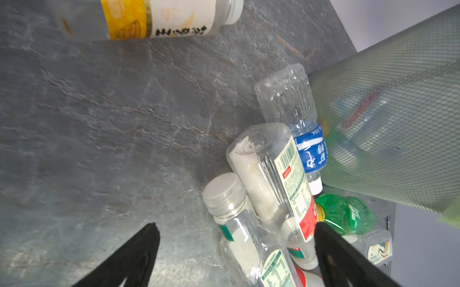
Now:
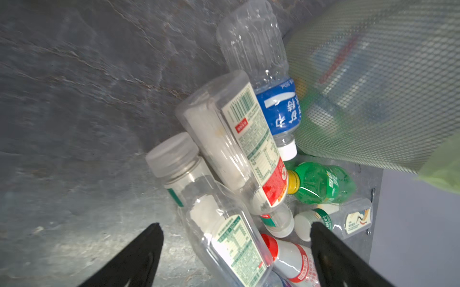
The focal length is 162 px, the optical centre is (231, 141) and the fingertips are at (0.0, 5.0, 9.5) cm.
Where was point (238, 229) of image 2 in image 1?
[279, 263]
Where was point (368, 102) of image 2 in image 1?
[387, 149]
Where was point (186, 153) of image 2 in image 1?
[238, 195]
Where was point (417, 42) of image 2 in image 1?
[428, 107]
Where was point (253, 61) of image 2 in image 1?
[289, 112]
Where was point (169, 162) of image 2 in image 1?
[225, 202]
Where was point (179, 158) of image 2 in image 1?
[233, 199]
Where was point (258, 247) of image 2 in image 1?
[294, 280]
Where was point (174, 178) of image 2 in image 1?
[229, 216]
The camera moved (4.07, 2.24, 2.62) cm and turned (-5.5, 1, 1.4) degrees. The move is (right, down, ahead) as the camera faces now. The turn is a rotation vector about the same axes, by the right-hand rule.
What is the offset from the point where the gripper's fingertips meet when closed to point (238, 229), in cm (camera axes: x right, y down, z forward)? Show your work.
Same point in image 1: (279, 263)
Lens distortion: small
Corrected for the turn = (279, 263) rotated by (5.5, -1, -1.4) degrees = (276, 239)
Shift in x = 276 - 238 = 38 px
Pixels from centre = 276 - 231 = 45 px
Depth = (focal length · move right - pixels from centre · move ahead) / shift = (162 · 4.07 - 45 · 2.62) / 38 = (659.34 - 117.9) / 38 = 541.44 / 38 = 14.2 cm
Right of the camera ≈ 0.6 cm
Down from the camera ≈ 7.2 cm
Offset = (right, down, depth) - fingertips = (0.6, 7.2, 14.2) - (0.0, 5.0, 9.5) = (0.6, 2.2, 4.7) cm
Between the fingers? no
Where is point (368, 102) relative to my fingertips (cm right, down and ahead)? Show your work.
Same point in image 1: (387, 149)
Lens distortion: small, but non-square pixels can throw off triangulation
Estimated depth ≈ 15.5 cm
Right of the camera ≈ 13.1 cm
Down from the camera ≈ -3.5 cm
Offset = (right, down, depth) - fingertips = (13.1, -3.5, 15.5) - (0.0, 5.0, 9.5) = (13.1, -8.5, 6.0) cm
Between the fingers? no
